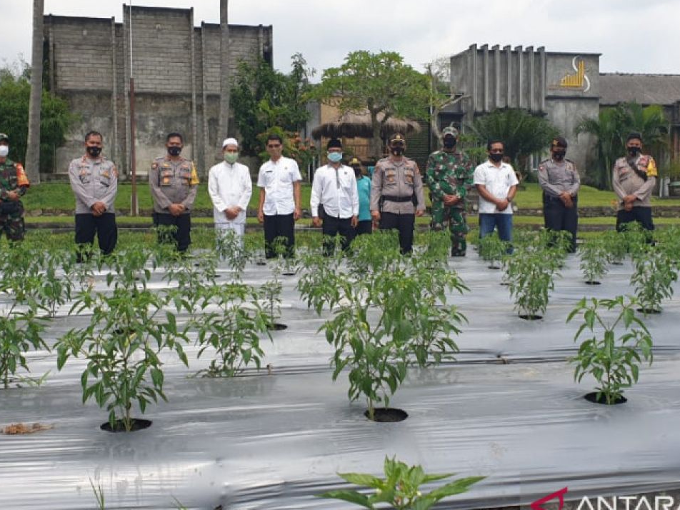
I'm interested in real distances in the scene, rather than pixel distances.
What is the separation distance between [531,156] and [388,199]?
22530mm

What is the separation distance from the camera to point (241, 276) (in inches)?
276

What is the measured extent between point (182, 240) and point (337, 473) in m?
5.88

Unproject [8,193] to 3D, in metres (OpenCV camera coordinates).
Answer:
(-3.36, -0.62, 7.88)

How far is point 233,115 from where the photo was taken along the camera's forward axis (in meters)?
27.0

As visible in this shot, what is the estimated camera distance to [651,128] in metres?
26.7

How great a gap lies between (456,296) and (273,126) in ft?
67.6

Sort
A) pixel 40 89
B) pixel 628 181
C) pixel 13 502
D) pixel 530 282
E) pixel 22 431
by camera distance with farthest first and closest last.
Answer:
pixel 40 89 > pixel 628 181 > pixel 530 282 > pixel 22 431 > pixel 13 502

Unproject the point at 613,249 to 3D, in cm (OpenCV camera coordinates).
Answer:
(258, -5, 730)

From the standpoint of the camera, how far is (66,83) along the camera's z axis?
87.7ft

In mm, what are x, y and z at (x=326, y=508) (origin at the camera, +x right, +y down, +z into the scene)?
(-39, 749, 2280)

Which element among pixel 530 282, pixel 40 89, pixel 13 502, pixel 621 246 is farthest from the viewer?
pixel 40 89

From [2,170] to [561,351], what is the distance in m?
6.09

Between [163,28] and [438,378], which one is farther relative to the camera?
[163,28]

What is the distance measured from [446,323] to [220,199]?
540 cm

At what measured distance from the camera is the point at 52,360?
3894 mm

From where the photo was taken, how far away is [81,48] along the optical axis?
26.7 m

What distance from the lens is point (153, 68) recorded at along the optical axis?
89.3 feet

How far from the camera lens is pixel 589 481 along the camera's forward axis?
2436 millimetres

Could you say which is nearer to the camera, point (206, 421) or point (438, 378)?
point (206, 421)

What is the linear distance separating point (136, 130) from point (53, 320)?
76.0 feet

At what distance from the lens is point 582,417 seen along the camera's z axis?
2848 mm
